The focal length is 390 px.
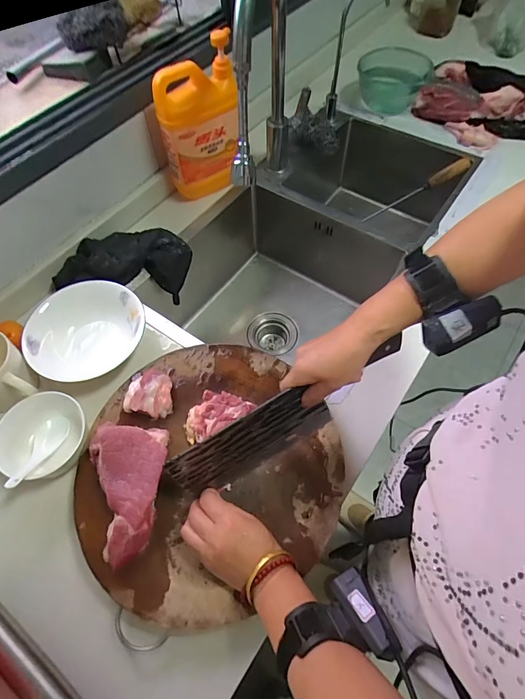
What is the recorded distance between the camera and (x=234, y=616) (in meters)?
0.410

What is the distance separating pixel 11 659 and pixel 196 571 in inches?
8.09

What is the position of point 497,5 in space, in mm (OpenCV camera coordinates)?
(712, -1045, 1173)

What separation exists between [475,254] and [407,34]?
4.181ft

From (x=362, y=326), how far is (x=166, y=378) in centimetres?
27.5

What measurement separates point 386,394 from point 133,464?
35.3 centimetres

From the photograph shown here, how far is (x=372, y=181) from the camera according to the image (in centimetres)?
102.2

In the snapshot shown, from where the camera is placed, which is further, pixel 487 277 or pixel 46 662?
pixel 46 662

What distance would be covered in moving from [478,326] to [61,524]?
545mm

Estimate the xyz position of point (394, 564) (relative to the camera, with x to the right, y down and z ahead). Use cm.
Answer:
(11.5, 18.8, 33.7)

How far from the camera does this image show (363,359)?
1.298 feet

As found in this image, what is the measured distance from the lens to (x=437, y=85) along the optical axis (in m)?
0.913

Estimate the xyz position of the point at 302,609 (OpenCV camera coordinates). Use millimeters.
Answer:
(36, 233, 346)

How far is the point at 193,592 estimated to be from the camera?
1.380ft

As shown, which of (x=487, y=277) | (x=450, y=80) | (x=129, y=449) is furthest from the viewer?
(x=450, y=80)

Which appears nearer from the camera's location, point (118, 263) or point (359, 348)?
point (359, 348)

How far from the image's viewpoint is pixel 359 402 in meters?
0.564

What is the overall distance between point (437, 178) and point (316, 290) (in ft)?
1.196

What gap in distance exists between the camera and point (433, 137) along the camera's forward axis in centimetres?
90.3

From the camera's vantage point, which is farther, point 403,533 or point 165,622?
point 165,622

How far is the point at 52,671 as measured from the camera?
0.407 metres

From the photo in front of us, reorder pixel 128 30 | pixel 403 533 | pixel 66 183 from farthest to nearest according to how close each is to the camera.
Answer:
pixel 128 30, pixel 66 183, pixel 403 533

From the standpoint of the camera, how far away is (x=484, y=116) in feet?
3.116
